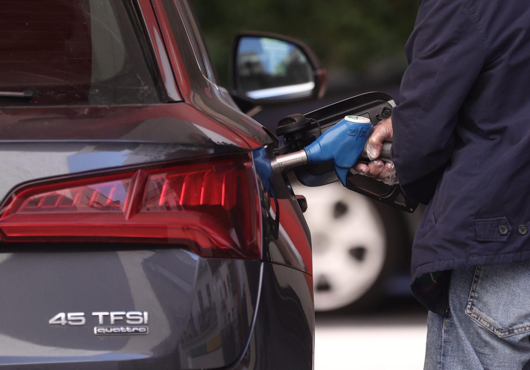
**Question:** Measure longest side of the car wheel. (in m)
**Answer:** 0.37m.

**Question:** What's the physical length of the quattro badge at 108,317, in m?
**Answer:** 0.14m.

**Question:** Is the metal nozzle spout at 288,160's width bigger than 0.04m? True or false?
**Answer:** False.

